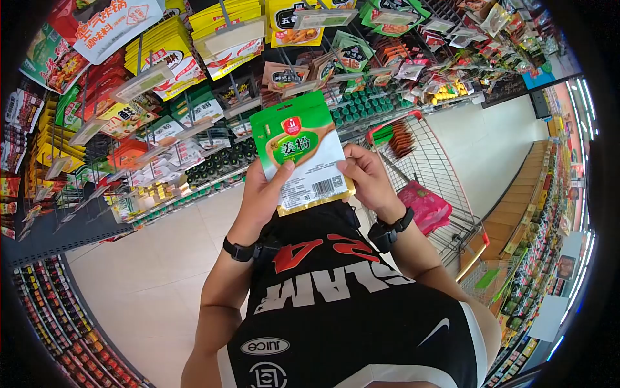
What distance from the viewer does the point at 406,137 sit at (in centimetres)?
90.7

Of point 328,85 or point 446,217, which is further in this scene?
point 446,217

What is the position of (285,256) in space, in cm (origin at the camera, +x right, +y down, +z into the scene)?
(-2.6, 13.0, 34.4)

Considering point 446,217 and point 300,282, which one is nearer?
point 300,282

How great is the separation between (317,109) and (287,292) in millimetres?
297

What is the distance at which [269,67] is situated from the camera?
47.3cm

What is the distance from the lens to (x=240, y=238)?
1.048 feet

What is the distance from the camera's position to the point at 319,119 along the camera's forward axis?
31.1cm

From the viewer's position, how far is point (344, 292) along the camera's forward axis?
0.237m

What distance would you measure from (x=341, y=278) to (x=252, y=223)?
0.169 meters

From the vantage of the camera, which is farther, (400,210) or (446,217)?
(446,217)

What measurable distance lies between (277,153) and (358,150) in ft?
0.437

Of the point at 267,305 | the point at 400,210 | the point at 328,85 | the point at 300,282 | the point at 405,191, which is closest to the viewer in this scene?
the point at 267,305

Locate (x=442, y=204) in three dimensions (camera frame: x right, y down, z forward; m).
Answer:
(0.722, 0.095, 0.806)

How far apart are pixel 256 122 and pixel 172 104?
12.11 inches

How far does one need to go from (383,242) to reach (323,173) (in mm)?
162

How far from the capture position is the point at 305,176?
1.025ft

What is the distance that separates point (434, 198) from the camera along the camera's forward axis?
84.1 cm

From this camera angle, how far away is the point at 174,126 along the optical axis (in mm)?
502

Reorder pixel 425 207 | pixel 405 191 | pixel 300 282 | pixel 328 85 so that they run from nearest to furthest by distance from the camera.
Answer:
pixel 300 282 → pixel 328 85 → pixel 425 207 → pixel 405 191

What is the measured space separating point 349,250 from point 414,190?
0.812 metres

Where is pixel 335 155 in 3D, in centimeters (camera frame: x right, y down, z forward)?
(5.7, -4.7, 30.8)

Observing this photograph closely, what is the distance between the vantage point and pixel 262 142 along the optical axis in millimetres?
321
